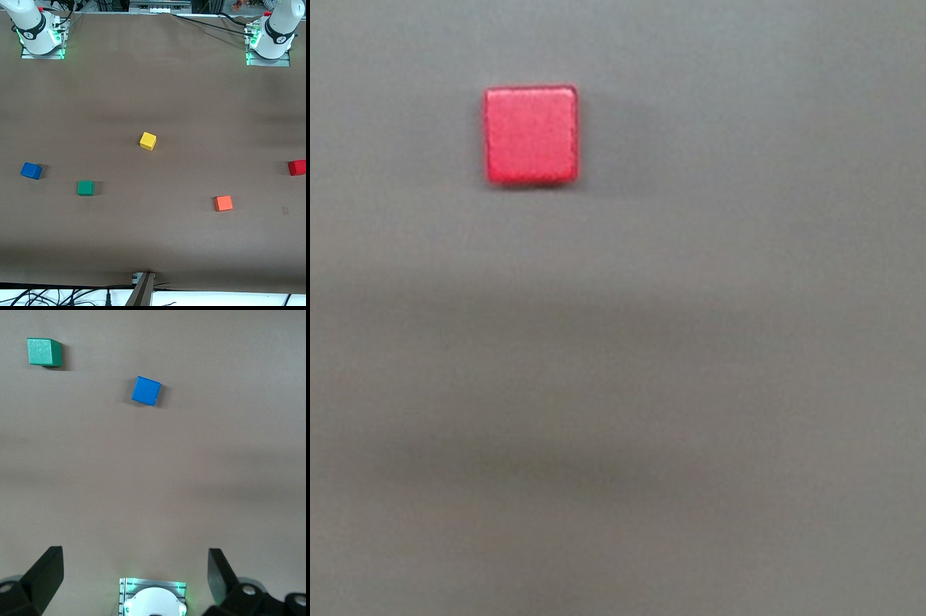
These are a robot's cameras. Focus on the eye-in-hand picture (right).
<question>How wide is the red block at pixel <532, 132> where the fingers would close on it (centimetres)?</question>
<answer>My estimate is 5.2 cm.</answer>
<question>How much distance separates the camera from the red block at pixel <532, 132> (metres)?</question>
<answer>The camera is 0.454 m from the red block at pixel <532, 132>.</answer>
